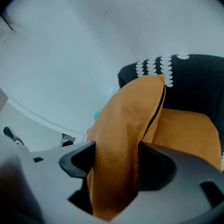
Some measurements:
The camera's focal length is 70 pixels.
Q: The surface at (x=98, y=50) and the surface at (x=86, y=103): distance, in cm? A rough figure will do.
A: about 72 cm
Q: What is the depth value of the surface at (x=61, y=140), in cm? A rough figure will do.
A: about 102 cm
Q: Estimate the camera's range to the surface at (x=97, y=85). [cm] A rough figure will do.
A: about 91 cm
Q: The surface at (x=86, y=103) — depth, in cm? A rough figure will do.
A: about 94 cm
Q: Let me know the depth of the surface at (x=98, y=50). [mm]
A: about 344 mm
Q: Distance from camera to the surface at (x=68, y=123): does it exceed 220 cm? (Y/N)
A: N
